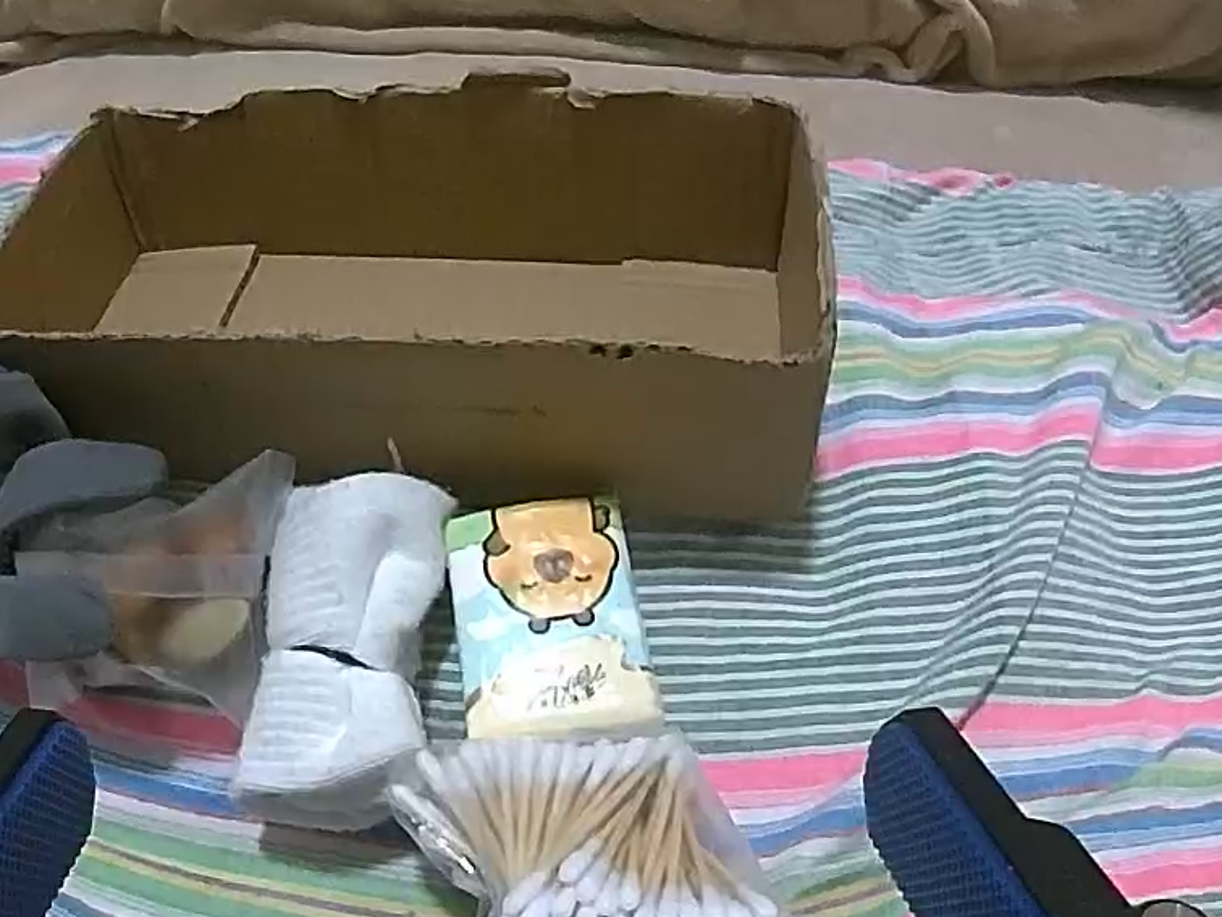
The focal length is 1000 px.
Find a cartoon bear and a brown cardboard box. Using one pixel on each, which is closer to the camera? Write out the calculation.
Cartoon bear: pixel (550, 558), depth ≈ 24.8 cm
Brown cardboard box: pixel (505, 280), depth ≈ 35.3 cm
Depths: 24.8 < 35.3
Closer to the camera: cartoon bear
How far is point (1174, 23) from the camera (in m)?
0.458
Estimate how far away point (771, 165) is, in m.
0.313
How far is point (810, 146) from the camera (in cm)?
27.6
